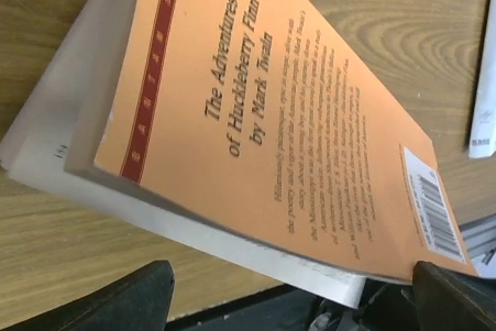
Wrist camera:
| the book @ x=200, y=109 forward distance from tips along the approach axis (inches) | 0.4 |
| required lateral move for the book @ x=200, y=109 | left |
